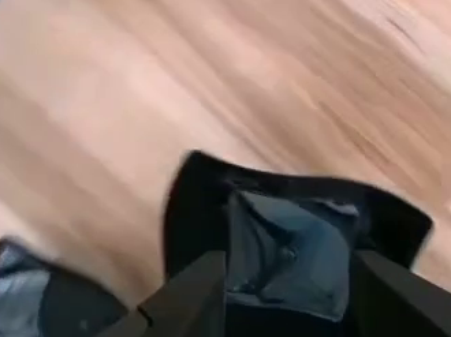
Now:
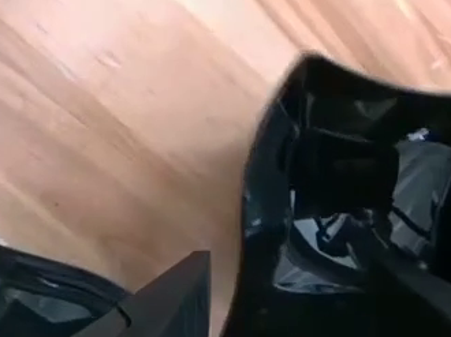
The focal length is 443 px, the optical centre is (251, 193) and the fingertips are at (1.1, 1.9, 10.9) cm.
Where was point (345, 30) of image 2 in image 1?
[263, 116]
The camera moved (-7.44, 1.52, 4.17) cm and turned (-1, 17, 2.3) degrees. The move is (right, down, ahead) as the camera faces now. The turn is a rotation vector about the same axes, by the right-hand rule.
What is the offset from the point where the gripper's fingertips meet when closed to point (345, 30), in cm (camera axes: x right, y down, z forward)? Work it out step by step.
Match in image 1: (263, 116)
Lens distortion: small
With the camera's turn undone = (263, 116) rotated by (1, -17, -2.3) degrees = (125, 107)
Disparity in x = 125 - 345 = -220 px
Pixels from centre = 125 - 251 = -126 px
Depth = (focal length × move right - pixels from centre × move ahead) / disparity = (443 × (-7.44) - (-126) × 4.17) / (-220) = (-3295.92 - (-525.42)) / (-220) = -2770.5 / (-220) = 12.6 cm
Right of the camera = (x - centre x) × depth / focal length = (345 - 251) × 12.6 / 443 = 2.7 cm
Down from the camera = (y - centre y) × depth / focal length = (30 - 193) × 12.6 / 443 = -4.6 cm
From the fingertips = (right, down, depth) - fingertips = (2.7, -4.6, 12.6) - (1.1, 1.9, 10.9) = (1.6, -6.5, 1.7) cm
If I closed now, would that point be between the fingertips? no
